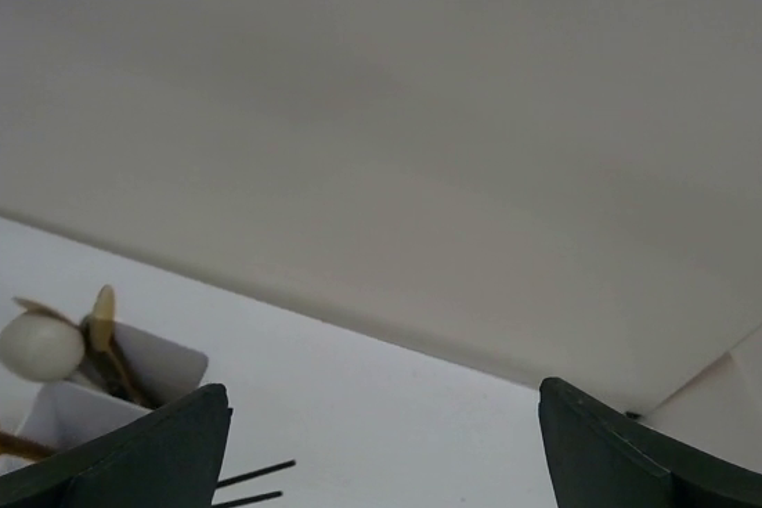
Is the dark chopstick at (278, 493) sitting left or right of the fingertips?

Left

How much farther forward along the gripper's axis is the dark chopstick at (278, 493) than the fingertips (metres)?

0.114 m

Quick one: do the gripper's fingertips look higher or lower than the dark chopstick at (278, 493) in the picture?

Higher

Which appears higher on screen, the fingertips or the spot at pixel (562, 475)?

The fingertips

